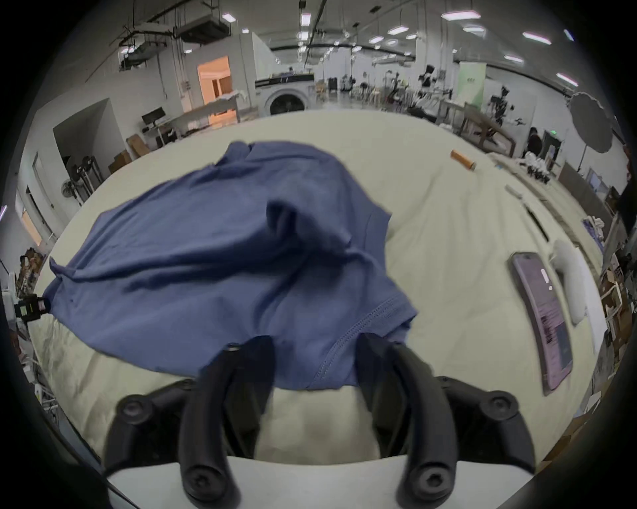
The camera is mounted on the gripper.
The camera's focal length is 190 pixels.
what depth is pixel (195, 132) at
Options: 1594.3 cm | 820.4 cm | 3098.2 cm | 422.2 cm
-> 422.2 cm
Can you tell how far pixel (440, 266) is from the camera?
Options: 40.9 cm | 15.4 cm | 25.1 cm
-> 15.4 cm
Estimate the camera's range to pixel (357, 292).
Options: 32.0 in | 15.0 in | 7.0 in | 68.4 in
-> 7.0 in
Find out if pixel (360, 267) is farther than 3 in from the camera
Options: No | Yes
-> Yes
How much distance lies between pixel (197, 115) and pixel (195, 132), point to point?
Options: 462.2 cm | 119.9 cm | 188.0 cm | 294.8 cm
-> 462.2 cm
